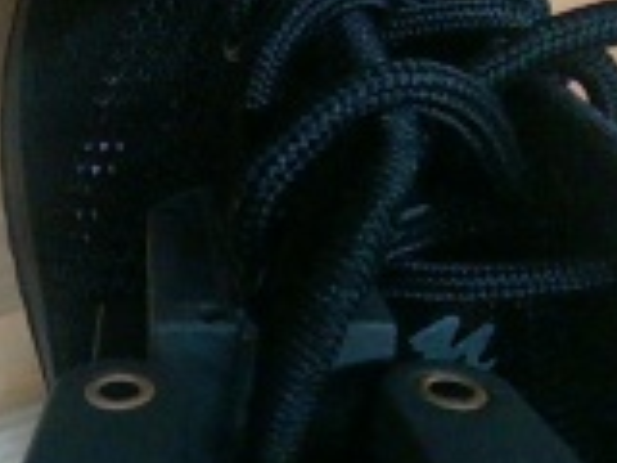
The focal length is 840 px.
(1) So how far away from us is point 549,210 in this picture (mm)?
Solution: 104 millimetres
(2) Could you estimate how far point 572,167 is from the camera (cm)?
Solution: 10.1 centimetres
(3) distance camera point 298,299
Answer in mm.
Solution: 83 millimetres
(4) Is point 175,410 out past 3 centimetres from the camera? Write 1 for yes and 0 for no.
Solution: 1
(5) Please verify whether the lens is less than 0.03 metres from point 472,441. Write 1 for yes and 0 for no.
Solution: 0
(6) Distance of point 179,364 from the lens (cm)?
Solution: 7.8 centimetres
